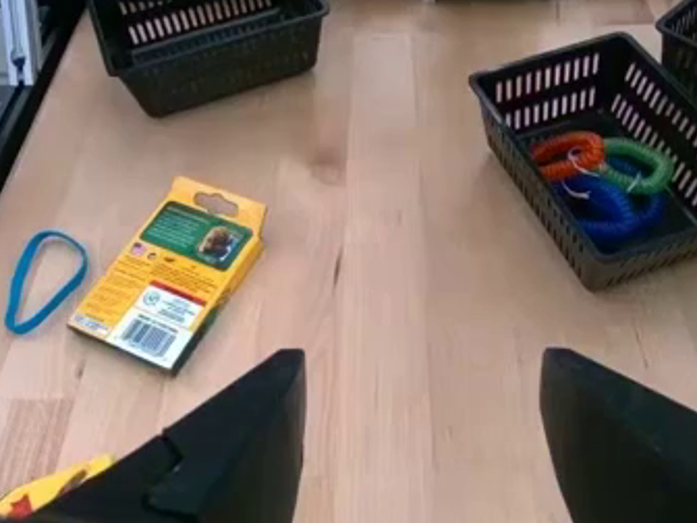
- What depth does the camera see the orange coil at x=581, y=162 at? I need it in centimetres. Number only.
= 39.2
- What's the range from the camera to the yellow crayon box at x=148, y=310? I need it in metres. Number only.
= 0.375
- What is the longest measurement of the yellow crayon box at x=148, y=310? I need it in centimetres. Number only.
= 11.1
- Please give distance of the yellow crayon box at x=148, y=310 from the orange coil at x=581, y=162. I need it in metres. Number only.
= 0.261
